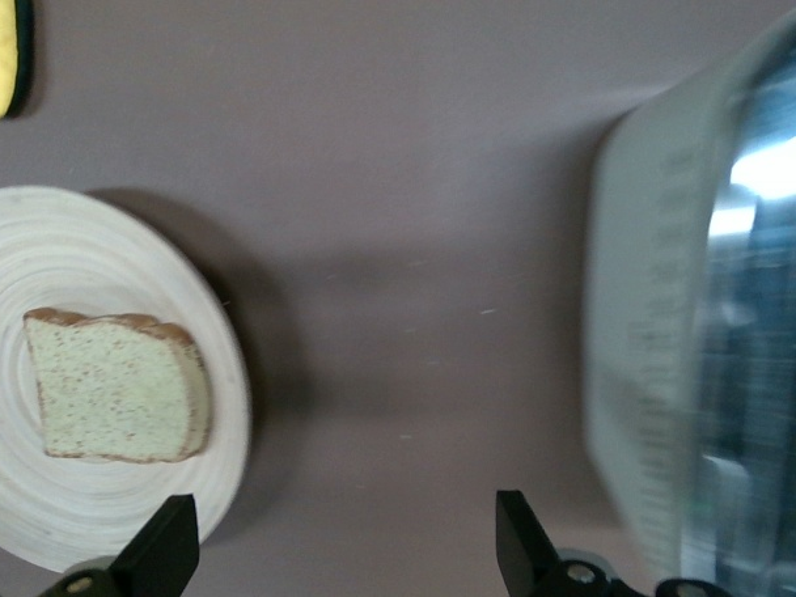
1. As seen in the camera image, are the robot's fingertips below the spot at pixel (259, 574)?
no
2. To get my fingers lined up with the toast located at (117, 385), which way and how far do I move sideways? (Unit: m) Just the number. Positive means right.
-0.180
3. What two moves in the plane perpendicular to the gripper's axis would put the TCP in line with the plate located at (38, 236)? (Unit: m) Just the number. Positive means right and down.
(-0.231, -0.094)
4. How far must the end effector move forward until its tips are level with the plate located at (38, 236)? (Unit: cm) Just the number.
20.9
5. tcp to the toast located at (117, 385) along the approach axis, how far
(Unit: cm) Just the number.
20.6
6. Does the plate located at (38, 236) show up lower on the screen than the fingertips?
no
